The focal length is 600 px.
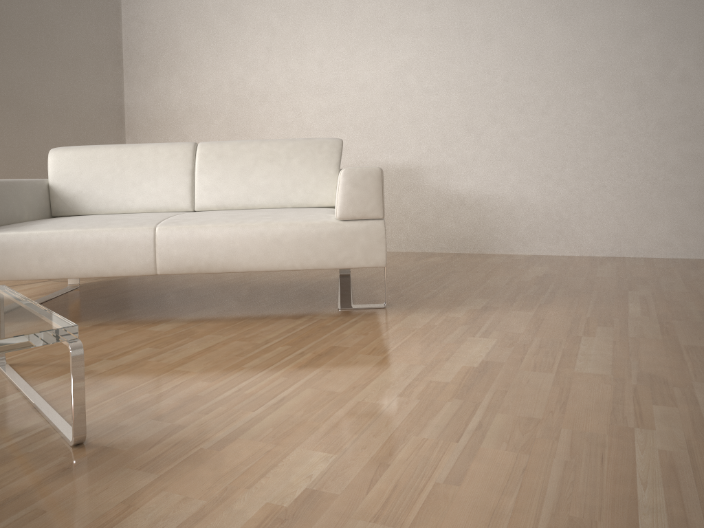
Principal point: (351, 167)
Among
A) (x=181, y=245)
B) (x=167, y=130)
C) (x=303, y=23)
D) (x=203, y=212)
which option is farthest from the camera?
(x=167, y=130)

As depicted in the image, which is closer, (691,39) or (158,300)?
(158,300)

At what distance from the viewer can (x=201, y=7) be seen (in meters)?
4.84

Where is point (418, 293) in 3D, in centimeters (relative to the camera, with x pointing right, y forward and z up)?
(30, 272, -57)

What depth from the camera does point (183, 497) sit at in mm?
1052

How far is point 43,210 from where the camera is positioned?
2.84 m

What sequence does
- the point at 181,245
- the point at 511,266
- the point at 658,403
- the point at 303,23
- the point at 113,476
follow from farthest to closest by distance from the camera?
1. the point at 303,23
2. the point at 511,266
3. the point at 181,245
4. the point at 658,403
5. the point at 113,476

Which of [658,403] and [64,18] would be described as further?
[64,18]

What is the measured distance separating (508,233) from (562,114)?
820mm

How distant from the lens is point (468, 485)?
1059 mm

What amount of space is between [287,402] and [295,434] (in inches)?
7.5

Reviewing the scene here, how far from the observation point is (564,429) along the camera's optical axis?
1.27 meters

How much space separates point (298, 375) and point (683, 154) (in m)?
2.80

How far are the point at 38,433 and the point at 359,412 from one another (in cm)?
72

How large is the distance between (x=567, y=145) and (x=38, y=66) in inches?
148

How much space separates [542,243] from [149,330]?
249cm

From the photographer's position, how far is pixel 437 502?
1007 millimetres

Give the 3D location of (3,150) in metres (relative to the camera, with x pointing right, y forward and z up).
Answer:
(-2.40, 4.15, 0.12)

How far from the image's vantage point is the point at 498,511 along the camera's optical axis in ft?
3.21

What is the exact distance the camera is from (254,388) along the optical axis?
5.18 ft

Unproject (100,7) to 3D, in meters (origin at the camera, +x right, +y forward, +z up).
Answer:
(-2.08, 4.97, 1.33)

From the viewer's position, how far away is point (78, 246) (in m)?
2.30

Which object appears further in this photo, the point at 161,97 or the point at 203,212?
the point at 161,97
